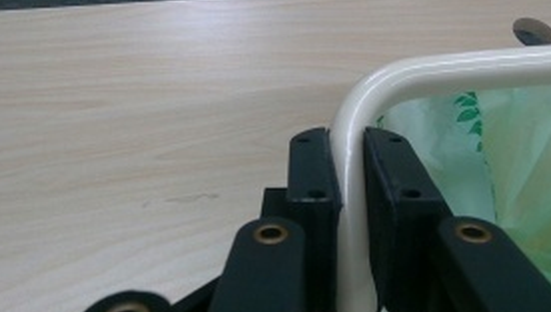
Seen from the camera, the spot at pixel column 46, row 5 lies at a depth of 1.27 metres.
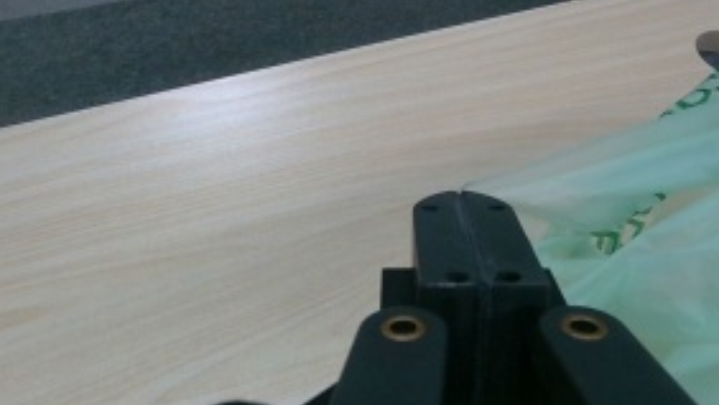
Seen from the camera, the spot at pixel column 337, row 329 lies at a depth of 0.24 metres.
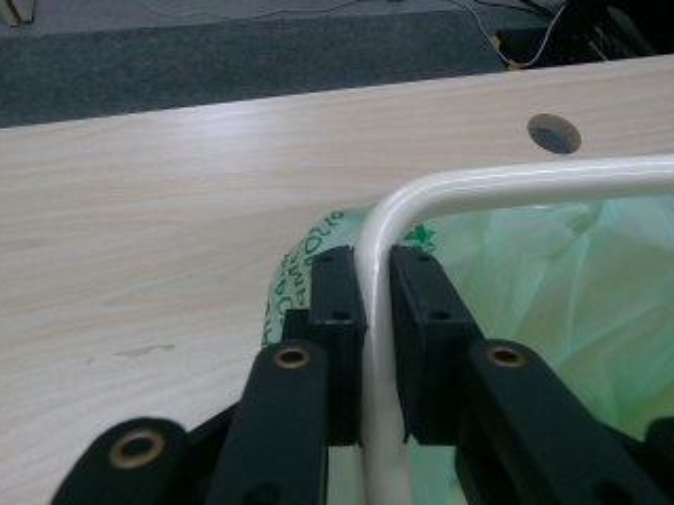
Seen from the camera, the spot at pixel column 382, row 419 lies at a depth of 0.08 metres.
